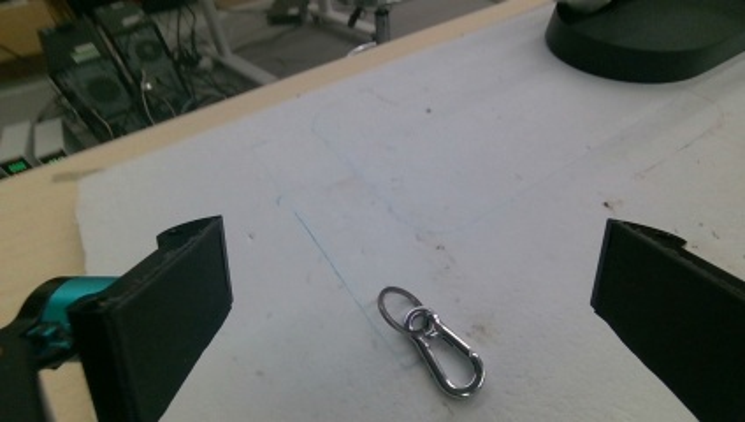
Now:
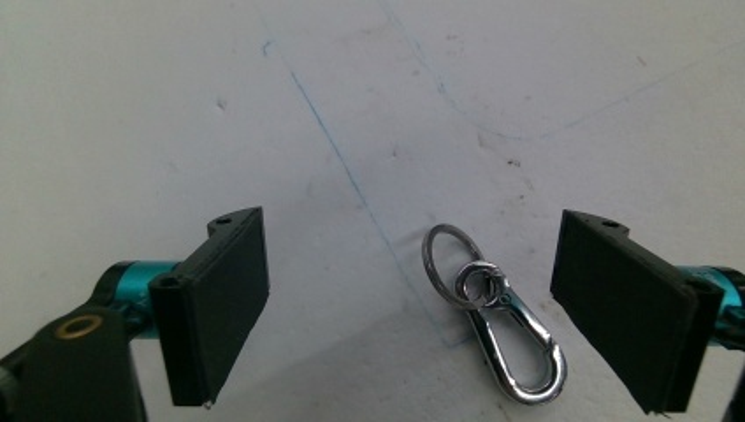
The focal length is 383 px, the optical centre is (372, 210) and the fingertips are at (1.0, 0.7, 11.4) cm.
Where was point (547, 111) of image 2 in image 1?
[460, 214]
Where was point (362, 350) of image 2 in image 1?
[347, 377]
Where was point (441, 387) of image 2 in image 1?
[403, 396]
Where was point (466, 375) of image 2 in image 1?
[419, 386]
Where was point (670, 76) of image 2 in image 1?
[538, 183]
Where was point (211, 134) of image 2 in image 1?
[245, 254]
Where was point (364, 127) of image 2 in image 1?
[342, 238]
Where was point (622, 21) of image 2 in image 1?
[503, 156]
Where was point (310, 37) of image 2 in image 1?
[305, 191]
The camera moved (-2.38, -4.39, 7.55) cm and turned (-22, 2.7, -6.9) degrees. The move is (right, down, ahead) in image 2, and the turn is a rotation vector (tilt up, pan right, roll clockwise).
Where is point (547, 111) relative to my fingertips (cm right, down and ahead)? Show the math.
Match in image 1: (460, 214)
Lens distortion: small
With the camera's turn undone = (460, 214) rotated by (22, -2.7, 6.9) degrees = (454, 72)
Parallax in x = 454 - 547 = -93 px
Pixels from centre = 454 - 372 = 82 px
Depth = (focal length × move right - pixels from centre × move ahead) / parallax = (383 × (-2.38) - 82 × 7.55) / (-93) = (-911.54 - 619.1) / (-93) = -1530.64 / (-93) = 16.5 cm
Right of the camera = (x - centre x) × depth / focal length = (547 - 372) × 16.5 / 383 = 7.5 cm
Down from the camera = (y - centre y) × depth / focal length = (111 - 210) × 16.5 / 383 = -4.3 cm
Offset = (right, down, depth) - fingertips = (7.5, -4.3, 16.5) - (1.0, 0.7, 11.4) = (6.5, -5.0, 5.1) cm
Would the fingertips close on that exact spot? no
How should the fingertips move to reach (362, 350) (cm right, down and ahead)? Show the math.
Match in image 1: (347, 377)
Lens distortion: small
With the camera's turn undone = (347, 377) rotated by (22, -2.7, 6.9) degrees = (322, 216)
Parallax in y = 216 - 350 = -134 px
Pixels from centre = 216 - 210 = 6 px
Depth = (focal length × move down - pixels from centre × move ahead) / parallax = (383 × (-4.39) - 6 × 7.55) / (-134) = (-1681.37 - 45.3) / (-134) = -1726.67 / (-134) = 12.9 cm
Right of the camera = (x - centre x) × depth / focal length = (362 - 372) × 12.9 / 383 = -0.3 cm
Down from the camera = (y - centre y) × depth / focal length = (350 - 210) × 12.9 / 383 = 4.7 cm
Offset = (right, down, depth) - fingertips = (-0.3, 4.7, 12.9) - (1.0, 0.7, 11.4) = (-1.3, 4.0, 1.5) cm
Would the fingertips close on that exact spot? no
